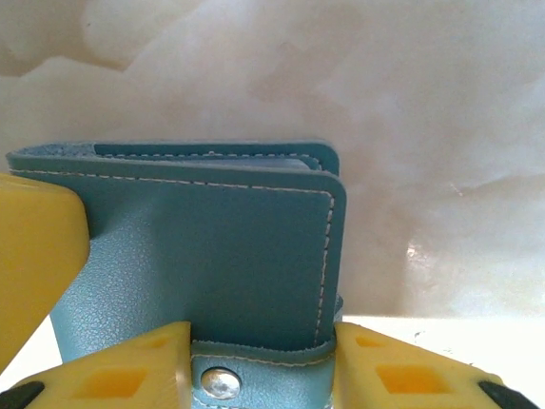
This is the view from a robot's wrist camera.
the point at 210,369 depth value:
8.6 centimetres
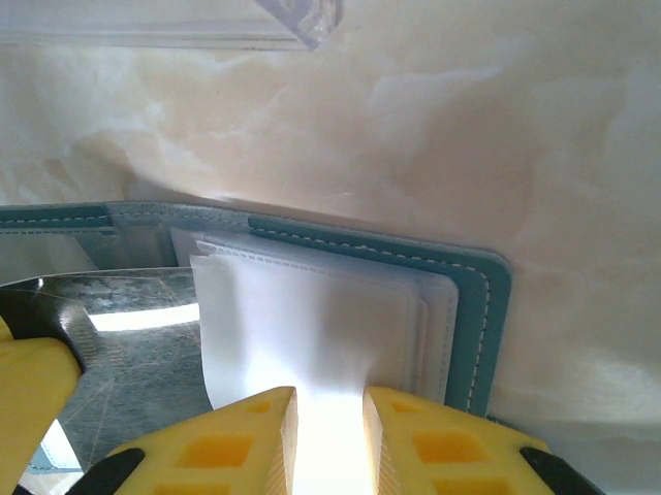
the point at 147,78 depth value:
9.4 centimetres
